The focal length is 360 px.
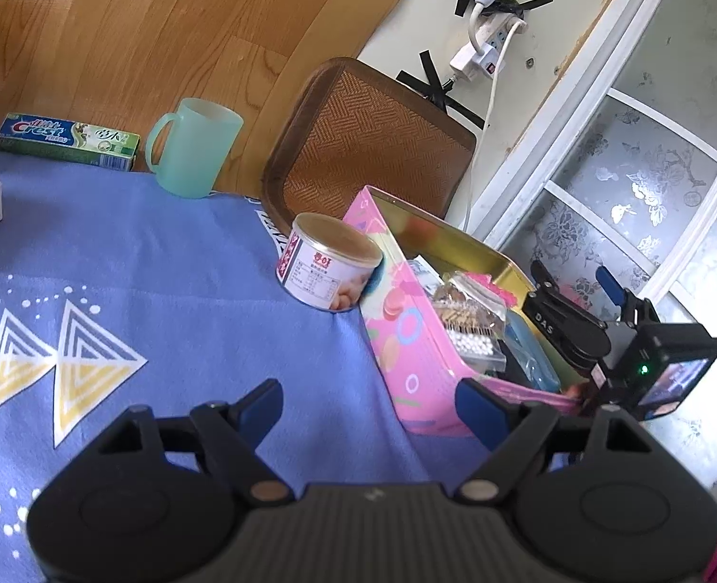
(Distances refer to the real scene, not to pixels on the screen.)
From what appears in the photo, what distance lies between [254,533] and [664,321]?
0.640m

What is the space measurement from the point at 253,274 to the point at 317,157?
0.845ft

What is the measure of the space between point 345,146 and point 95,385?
0.444 m

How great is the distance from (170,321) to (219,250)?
0.349 ft

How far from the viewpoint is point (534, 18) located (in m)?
0.462

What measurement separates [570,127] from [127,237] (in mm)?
793

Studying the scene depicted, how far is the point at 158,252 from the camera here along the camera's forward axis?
25.3 centimetres

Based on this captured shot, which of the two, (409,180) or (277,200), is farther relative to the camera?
(409,180)

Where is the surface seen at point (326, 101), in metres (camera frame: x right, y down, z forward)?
(-0.045, -0.258, 0.433)

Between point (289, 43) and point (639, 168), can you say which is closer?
point (289, 43)

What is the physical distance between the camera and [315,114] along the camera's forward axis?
0.439 m

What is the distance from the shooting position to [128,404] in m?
0.147

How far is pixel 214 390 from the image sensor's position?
0.186 meters

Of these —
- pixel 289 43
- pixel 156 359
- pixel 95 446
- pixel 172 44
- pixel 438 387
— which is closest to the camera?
pixel 95 446

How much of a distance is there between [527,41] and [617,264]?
0.459m

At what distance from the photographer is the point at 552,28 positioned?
48.7 cm

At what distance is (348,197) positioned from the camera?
539 millimetres

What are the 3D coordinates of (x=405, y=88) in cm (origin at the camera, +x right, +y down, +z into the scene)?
(6.9, -31.3, 48.0)

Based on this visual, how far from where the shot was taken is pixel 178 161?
0.332 metres

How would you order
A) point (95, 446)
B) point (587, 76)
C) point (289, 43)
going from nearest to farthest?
point (95, 446)
point (289, 43)
point (587, 76)

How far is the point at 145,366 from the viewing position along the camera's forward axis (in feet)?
0.562

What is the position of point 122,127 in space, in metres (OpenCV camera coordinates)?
(-0.304, -0.211, 0.344)

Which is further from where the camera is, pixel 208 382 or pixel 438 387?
pixel 438 387
